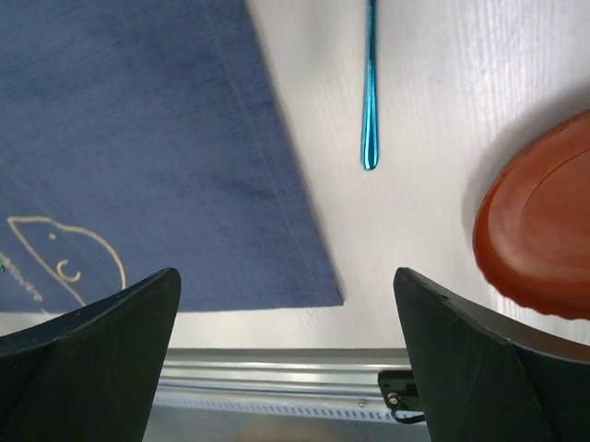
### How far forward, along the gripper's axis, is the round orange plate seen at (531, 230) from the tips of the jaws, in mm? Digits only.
74

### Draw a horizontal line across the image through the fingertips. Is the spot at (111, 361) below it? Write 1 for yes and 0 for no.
1

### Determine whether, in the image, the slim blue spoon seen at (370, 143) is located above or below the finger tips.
above

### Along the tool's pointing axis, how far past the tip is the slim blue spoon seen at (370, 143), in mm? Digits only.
109

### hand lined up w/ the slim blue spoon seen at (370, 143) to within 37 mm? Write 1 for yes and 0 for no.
0

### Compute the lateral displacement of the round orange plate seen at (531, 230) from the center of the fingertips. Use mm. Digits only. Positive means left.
-167

